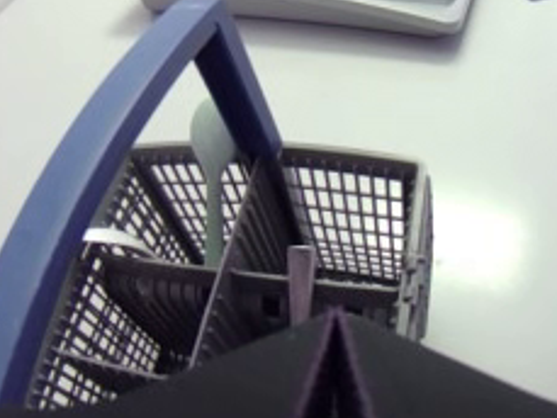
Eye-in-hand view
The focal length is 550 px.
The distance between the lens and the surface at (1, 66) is 59 cm.
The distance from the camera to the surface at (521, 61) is 41 cm.
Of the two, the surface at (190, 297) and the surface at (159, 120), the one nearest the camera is the surface at (190, 297).
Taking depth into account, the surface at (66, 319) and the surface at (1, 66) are 49 cm apart.
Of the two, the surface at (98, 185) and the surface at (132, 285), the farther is the surface at (132, 285).
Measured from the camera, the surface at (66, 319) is 23 cm away.
